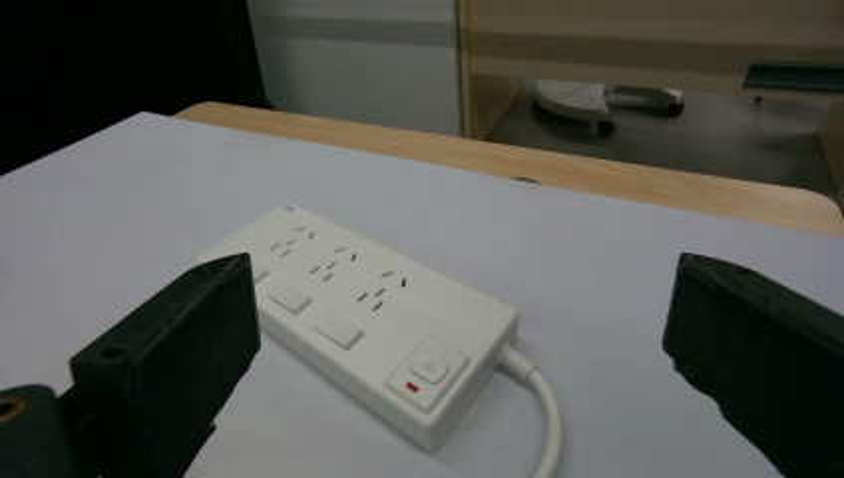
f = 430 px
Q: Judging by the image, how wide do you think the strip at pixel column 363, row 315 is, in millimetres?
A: 87 mm
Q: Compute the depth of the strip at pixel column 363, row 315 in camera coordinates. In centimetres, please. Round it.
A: 25 cm
